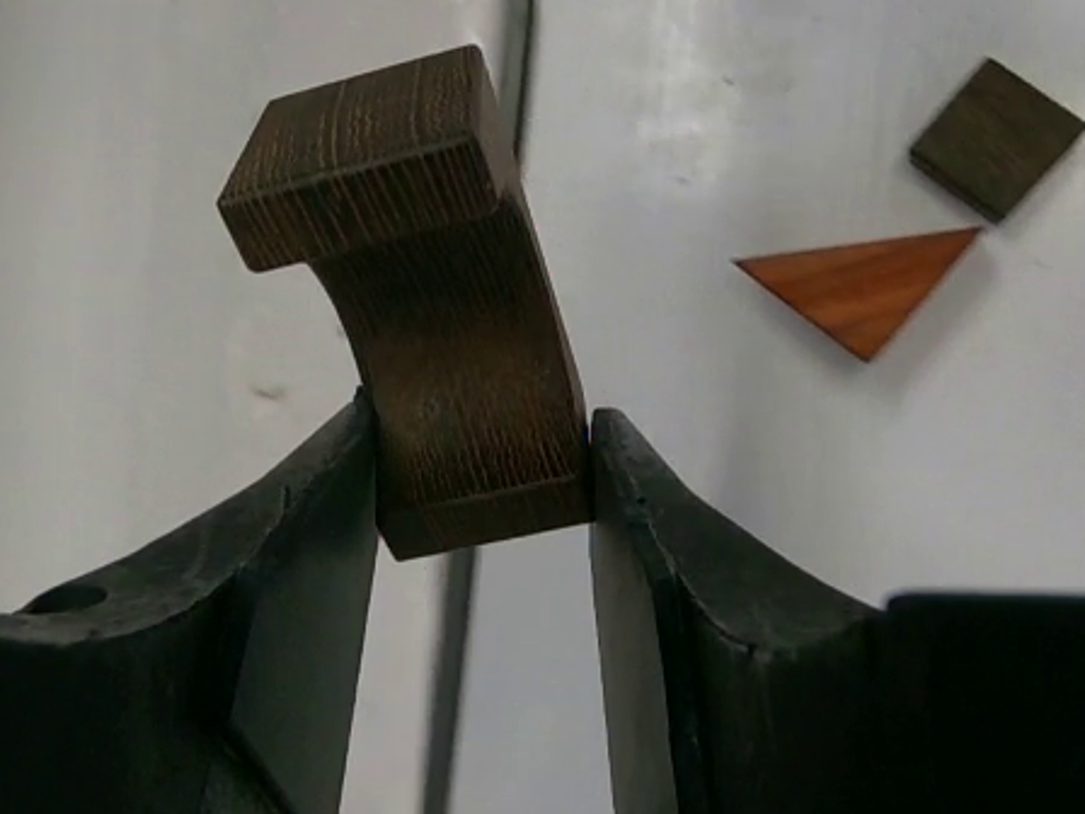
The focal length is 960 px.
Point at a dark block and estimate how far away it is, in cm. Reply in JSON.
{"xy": [999, 134], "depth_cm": 23.4}
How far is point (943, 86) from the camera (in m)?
0.252
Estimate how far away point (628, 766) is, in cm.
8.9
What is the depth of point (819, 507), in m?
0.263
